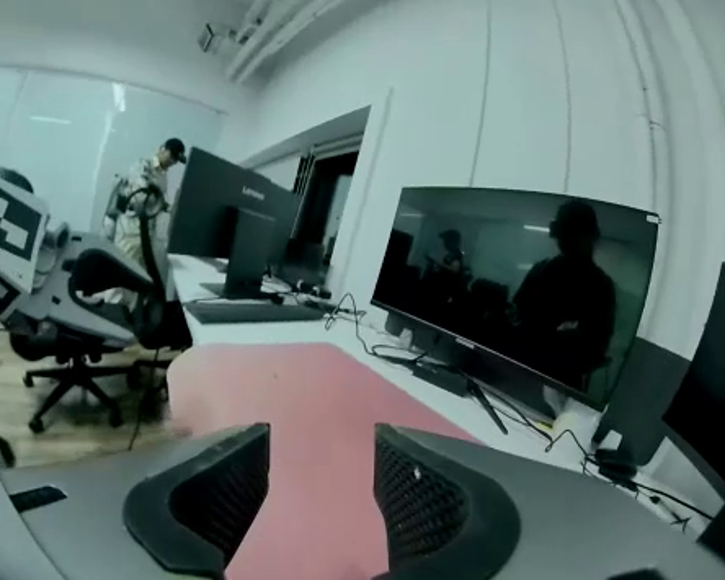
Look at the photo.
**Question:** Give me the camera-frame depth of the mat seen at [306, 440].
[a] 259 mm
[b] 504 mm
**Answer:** [a]

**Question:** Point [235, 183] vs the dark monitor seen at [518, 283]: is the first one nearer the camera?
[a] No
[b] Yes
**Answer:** [a]

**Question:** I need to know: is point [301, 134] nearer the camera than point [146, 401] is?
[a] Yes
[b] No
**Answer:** [b]

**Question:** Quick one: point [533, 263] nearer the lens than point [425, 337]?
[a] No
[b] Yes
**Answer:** [b]

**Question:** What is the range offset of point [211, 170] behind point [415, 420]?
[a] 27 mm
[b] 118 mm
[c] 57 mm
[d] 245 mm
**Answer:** [d]

